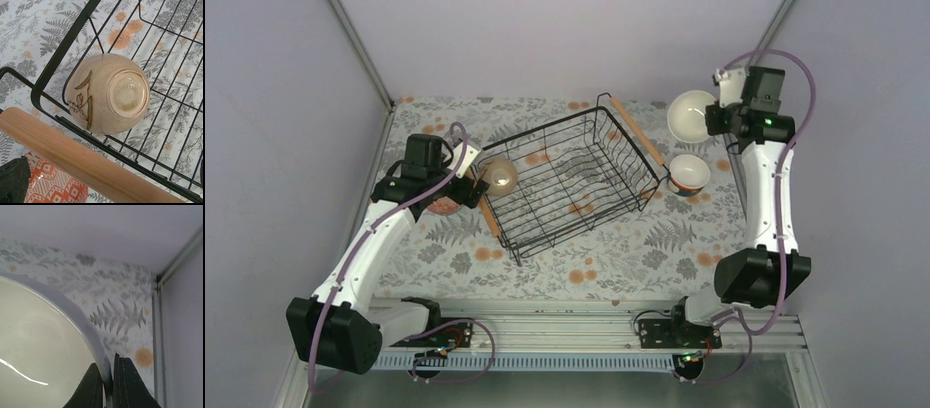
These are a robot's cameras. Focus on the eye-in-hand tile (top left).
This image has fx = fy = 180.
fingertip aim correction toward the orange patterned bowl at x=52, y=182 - left 9.3 cm; down 16.1 cm
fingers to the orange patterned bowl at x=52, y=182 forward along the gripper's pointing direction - 12.9 cm
